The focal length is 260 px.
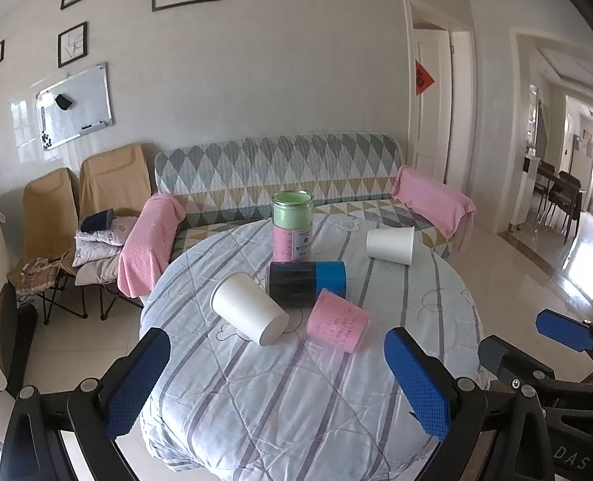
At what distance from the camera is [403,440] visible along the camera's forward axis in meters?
0.192

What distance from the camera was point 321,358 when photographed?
292 millimetres

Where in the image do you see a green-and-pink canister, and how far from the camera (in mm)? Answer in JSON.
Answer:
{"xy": [292, 224], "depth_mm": 397}

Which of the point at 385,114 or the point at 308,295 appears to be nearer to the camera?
the point at 308,295

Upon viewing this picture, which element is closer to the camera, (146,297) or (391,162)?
(146,297)

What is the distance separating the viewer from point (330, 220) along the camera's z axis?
0.610 meters

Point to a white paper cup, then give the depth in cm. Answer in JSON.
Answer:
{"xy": [248, 308], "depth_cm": 29.9}

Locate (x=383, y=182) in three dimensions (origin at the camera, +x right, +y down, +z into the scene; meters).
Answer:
(0.585, -0.390, 1.635)

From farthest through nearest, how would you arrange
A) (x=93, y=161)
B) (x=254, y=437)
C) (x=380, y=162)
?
1. (x=380, y=162)
2. (x=93, y=161)
3. (x=254, y=437)

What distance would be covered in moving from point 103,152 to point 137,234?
83.0 cm

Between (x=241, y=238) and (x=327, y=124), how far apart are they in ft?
4.482

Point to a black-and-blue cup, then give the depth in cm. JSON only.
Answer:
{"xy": [307, 281], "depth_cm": 34.8}

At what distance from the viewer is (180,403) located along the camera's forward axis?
231 millimetres

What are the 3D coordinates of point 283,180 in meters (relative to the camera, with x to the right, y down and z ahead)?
(-0.069, -0.345, 1.455)

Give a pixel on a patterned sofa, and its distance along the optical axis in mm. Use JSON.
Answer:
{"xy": [281, 175], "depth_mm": 1447}

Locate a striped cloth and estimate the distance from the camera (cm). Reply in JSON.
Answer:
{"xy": [290, 398], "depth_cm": 24.4}

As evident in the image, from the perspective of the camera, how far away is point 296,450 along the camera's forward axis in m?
0.191

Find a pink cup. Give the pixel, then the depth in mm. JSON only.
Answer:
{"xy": [336, 321], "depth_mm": 281}

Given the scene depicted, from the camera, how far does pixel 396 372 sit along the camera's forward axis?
9.4cm

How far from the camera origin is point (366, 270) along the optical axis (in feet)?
1.457

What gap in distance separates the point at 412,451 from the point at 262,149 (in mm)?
1478

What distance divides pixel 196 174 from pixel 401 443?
1416 mm

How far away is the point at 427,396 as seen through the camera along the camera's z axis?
0.226 feet
